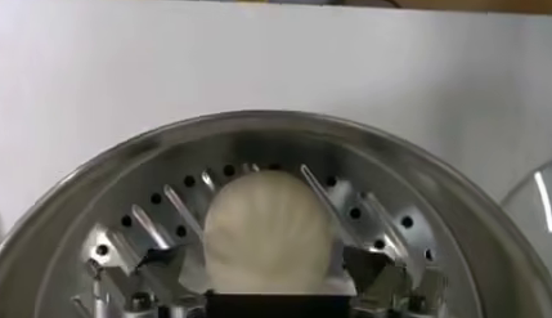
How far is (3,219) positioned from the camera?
0.386 meters

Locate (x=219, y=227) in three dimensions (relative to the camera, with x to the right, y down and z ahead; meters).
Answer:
(-0.030, 0.036, 0.224)

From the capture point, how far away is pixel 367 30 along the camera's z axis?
42.1cm

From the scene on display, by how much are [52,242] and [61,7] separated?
262mm

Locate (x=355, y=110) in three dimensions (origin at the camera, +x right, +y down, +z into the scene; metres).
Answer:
(0.076, -0.047, 0.418)

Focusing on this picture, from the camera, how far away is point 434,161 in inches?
7.60

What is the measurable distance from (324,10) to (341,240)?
0.810 feet

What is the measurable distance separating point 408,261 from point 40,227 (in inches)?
8.27

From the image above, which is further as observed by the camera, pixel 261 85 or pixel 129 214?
pixel 261 85

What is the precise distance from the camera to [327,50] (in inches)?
16.39

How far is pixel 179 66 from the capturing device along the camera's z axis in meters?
0.400

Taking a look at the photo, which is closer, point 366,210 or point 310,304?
point 310,304

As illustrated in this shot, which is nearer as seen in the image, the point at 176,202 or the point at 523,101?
the point at 176,202

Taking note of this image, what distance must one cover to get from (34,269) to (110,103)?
0.209 meters

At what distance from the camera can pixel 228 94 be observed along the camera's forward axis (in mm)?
405

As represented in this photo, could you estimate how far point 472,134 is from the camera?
1.413 ft

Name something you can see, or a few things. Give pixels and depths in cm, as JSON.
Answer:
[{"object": "baozi", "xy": [268, 232], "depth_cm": 21.8}]

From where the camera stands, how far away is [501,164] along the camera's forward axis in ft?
1.425
